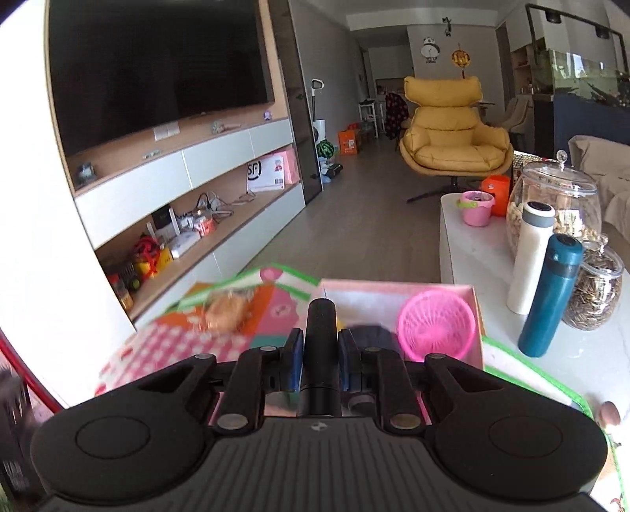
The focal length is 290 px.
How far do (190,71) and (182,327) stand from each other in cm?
141.2

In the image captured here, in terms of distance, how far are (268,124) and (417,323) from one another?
6.008ft

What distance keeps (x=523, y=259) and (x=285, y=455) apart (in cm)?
56.1

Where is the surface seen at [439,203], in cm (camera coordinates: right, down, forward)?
(89.8, -46.3, 205.1)

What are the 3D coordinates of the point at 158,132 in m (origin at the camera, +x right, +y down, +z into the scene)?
(-0.790, -0.648, 1.176)

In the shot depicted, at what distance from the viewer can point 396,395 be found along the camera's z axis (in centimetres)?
6.7

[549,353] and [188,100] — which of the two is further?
[188,100]

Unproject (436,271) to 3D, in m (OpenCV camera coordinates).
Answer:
(0.563, 0.029, 1.347)

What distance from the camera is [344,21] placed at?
390.6 cm

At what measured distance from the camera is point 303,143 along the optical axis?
232.1cm

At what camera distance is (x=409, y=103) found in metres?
3.62

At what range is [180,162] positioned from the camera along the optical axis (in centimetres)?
115.4

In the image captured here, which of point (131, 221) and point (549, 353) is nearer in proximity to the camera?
point (549, 353)

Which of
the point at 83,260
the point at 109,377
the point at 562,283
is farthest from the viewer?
the point at 83,260

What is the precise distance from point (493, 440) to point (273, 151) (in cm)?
217.2

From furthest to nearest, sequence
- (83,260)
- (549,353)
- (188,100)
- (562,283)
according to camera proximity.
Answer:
(188,100) → (83,260) → (549,353) → (562,283)

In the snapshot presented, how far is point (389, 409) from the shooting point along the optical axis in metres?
0.06

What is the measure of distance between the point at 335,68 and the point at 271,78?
2423 mm

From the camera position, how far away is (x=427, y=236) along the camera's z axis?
1.66 meters

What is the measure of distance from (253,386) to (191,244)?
1.50 m

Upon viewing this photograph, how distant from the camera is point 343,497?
3.7cm

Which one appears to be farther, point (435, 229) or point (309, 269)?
point (435, 229)

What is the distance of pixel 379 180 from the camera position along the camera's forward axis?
2.77 meters
